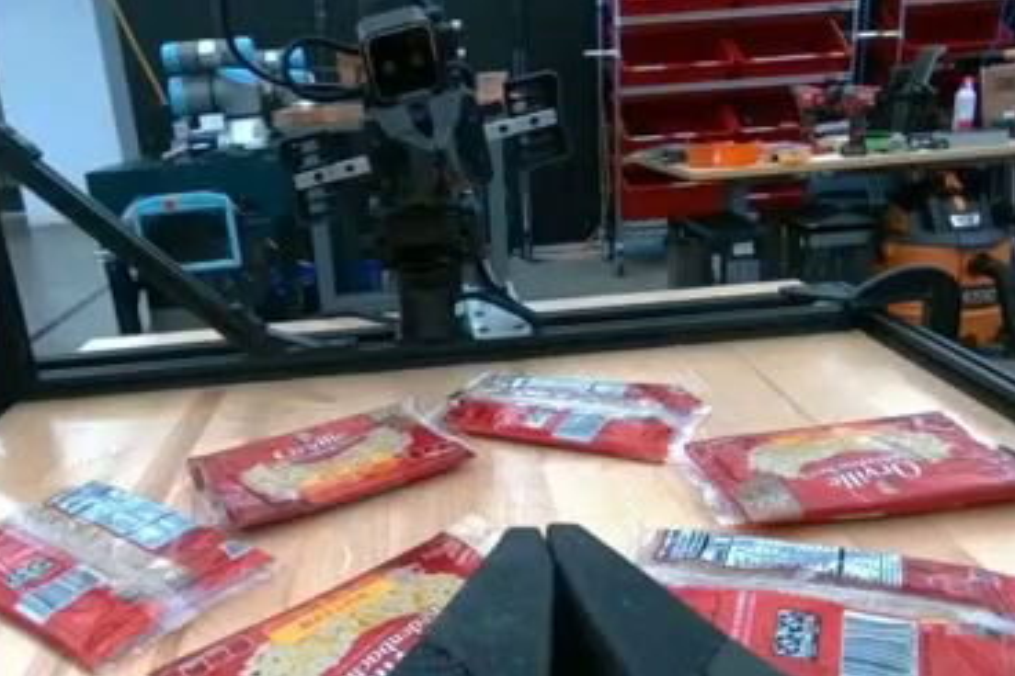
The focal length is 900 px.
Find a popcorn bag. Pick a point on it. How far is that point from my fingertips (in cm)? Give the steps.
Where the fingertips would meet: pixel (537, 562), depth ≈ 10.9 cm
Popcorn bag: pixel (892, 467), depth ≈ 47.7 cm
Ahead = object depth - fingertip depth = 47.7 - 10.9 = 36.8 cm
Right of the fingertips ≈ 22.6 cm
Down from the fingertips ≈ 1.3 cm
Distance = √(ahead² + right² + down²) = √(36.8² + 22.6² + 1.3²) = 43.2 cm
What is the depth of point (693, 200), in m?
3.232
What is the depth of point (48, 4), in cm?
436.1
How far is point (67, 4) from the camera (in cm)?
435.9
